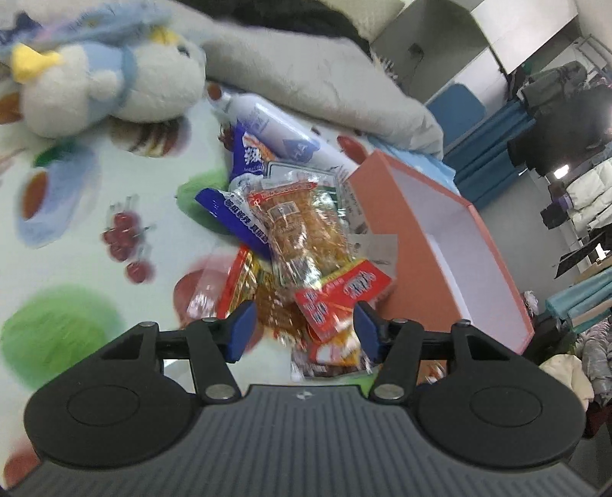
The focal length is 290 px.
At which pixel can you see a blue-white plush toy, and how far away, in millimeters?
(107, 84), 179 millimeters

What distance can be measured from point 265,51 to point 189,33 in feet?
0.479

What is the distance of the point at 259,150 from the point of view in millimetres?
320

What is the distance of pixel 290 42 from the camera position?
1.692 ft

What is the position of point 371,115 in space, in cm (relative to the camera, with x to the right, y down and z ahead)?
(14.5, -27.6, 57.6)

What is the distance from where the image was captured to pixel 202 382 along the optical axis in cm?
6.3

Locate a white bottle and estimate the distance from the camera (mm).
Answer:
(275, 126), 361 mm

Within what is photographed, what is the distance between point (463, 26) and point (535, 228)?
166.4 centimetres

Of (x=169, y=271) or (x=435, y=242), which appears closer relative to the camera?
(x=169, y=271)

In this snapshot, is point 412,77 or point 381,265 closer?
point 381,265

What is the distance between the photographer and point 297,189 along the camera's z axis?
316 millimetres

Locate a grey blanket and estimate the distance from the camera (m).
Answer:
(306,69), 0.494 m

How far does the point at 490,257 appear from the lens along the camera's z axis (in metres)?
0.485

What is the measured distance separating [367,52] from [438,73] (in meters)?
0.871

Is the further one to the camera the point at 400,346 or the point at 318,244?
the point at 318,244

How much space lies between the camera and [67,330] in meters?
0.142

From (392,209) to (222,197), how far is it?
0.183 meters

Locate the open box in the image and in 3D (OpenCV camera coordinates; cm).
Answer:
(440,229), at (29.5, -2.4, 57.8)

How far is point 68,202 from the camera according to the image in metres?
0.186

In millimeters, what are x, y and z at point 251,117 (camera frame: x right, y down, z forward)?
(-72, -163, 349)

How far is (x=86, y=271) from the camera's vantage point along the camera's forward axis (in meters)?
0.174

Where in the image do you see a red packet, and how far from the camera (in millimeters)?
(344,298), 284 millimeters
